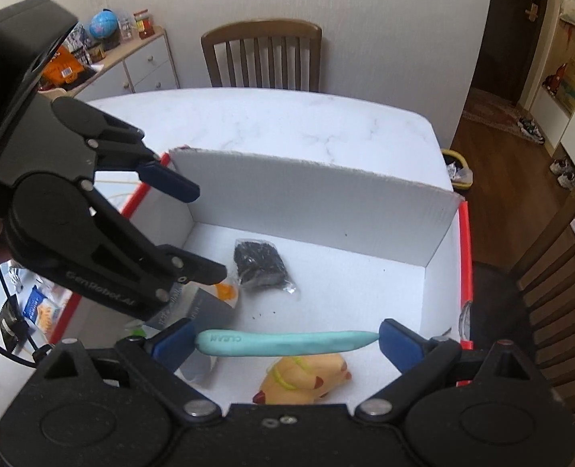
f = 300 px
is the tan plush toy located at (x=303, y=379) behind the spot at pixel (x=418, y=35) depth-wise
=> No
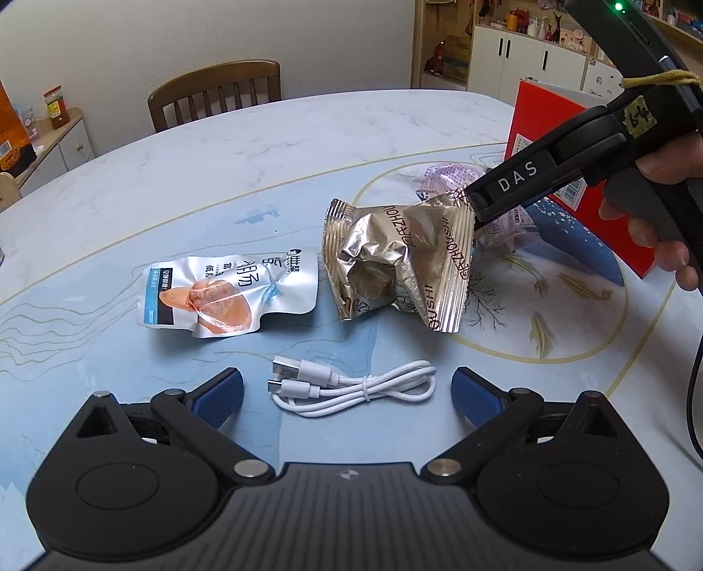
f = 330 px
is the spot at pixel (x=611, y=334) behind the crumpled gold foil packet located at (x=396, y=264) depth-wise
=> Yes
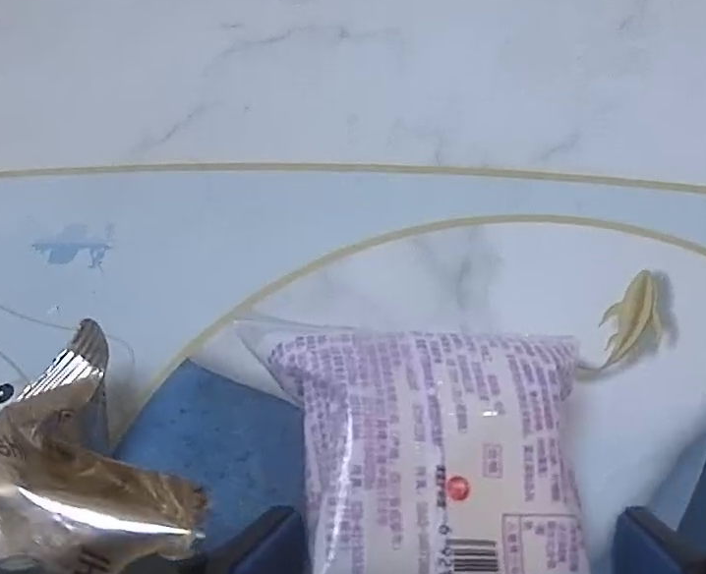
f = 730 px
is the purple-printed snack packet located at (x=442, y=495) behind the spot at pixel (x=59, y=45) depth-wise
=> No
